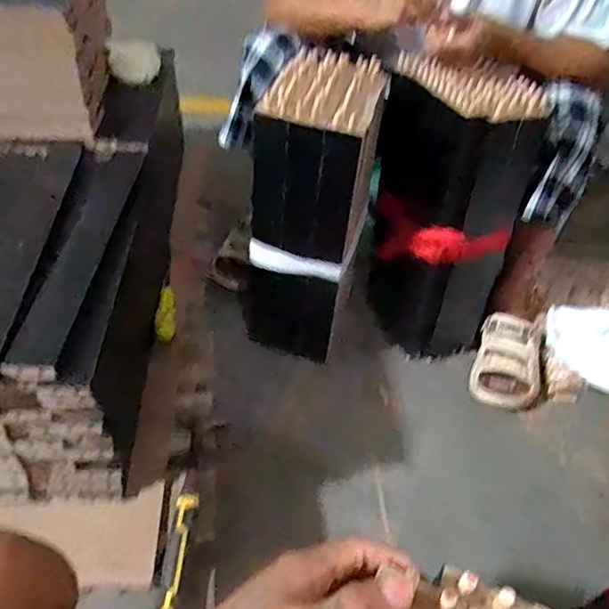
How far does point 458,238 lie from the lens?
872 mm

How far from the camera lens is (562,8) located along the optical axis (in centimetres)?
85.4

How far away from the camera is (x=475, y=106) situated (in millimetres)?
775

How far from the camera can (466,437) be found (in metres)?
0.961

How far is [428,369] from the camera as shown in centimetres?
106.0

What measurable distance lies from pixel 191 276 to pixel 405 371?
0.431 metres

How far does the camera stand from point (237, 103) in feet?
3.241

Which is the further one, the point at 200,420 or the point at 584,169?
the point at 584,169

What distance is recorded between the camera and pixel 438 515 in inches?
32.64

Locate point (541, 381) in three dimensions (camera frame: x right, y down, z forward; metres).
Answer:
(0.438, 0.142, 1.037)

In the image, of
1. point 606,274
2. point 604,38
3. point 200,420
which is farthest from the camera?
point 606,274

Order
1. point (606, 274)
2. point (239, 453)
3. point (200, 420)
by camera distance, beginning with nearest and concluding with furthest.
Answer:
point (200, 420), point (239, 453), point (606, 274)

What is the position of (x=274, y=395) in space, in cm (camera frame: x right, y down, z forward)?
(-5.5, 16.9, 104.3)

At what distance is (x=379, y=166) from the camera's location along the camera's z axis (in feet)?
3.373

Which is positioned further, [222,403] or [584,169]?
[222,403]

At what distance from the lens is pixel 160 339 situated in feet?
2.825

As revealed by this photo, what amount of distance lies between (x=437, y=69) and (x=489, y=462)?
0.631m

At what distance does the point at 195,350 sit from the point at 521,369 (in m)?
0.587

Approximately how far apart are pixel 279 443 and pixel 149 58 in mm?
780

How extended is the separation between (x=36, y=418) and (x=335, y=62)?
661 millimetres

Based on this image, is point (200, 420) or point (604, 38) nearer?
point (200, 420)

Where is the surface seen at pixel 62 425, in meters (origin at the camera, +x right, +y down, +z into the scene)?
(-0.259, 0.129, 0.601)

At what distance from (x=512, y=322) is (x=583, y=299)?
9.39 inches
